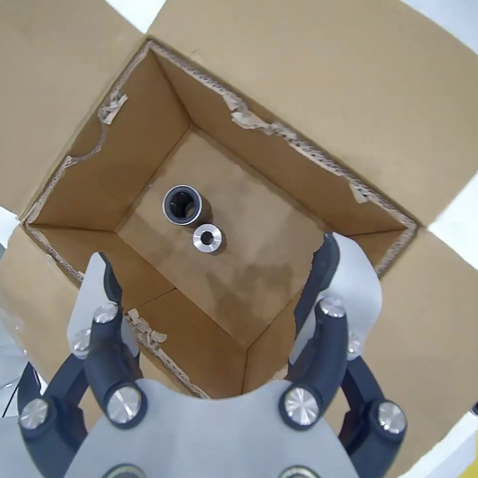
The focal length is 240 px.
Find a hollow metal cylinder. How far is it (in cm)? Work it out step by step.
Location: (184, 207)
Edge pixels: (171, 222), (200, 194)
Size in pixels = √((200 - 171)² + (222 - 194)²) = 40 px
Real size ≈ 5.0 cm
Distance = focal length · real size / size in pixels = 240 · 5.0 / 40 = 30.0 cm
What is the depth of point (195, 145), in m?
0.36
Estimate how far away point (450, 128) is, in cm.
15.5
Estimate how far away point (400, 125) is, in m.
0.16
